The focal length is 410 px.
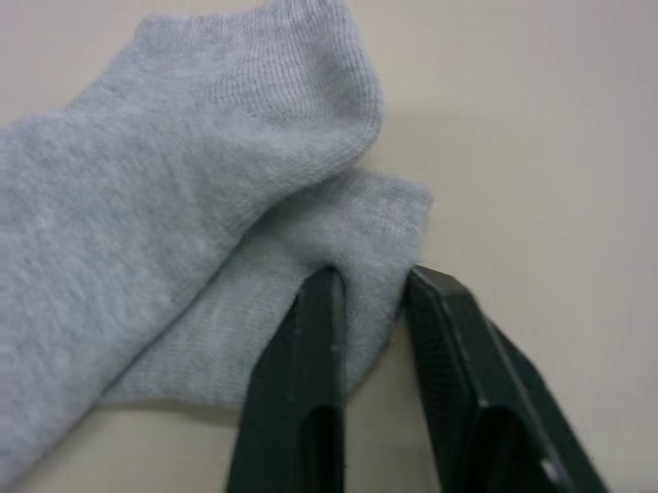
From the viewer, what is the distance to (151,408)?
87 millimetres

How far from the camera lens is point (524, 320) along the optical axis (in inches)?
3.57

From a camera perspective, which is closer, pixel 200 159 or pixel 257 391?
pixel 257 391

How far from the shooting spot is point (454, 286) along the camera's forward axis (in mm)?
77

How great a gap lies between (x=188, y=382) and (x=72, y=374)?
0.074 feet

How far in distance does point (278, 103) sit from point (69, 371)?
0.076 m

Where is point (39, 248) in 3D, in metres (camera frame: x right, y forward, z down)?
(-0.063, 0.086, 0.000)

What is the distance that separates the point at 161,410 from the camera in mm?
86

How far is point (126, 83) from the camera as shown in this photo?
117mm

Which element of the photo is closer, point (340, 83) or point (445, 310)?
point (445, 310)

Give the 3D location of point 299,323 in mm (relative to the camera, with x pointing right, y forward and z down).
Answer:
(-5, 70, 13)

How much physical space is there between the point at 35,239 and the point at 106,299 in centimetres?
2.2

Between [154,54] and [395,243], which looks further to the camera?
[154,54]

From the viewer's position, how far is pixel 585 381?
0.085 m

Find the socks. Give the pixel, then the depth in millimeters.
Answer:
(195,206), 86 millimeters

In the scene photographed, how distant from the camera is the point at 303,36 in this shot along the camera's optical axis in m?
0.108

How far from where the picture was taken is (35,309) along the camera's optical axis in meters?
0.082

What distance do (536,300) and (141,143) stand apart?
0.096 metres
